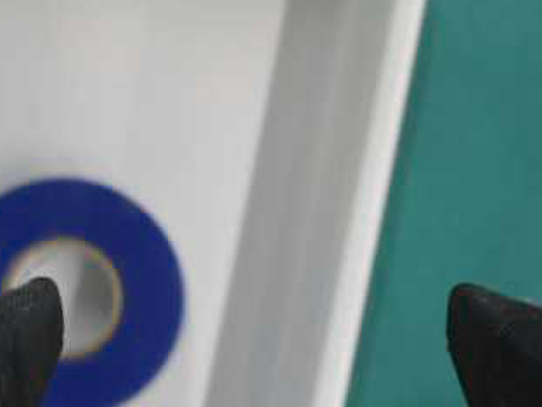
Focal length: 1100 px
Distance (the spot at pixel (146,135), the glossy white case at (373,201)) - 82 mm.
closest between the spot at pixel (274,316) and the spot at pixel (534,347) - The spot at pixel (534,347).
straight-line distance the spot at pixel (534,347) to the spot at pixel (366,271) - 186 mm.
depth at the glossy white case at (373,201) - 316 mm.
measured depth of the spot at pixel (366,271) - 315 mm.
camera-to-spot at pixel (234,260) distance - 351 mm.
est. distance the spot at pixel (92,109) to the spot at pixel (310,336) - 103 mm.
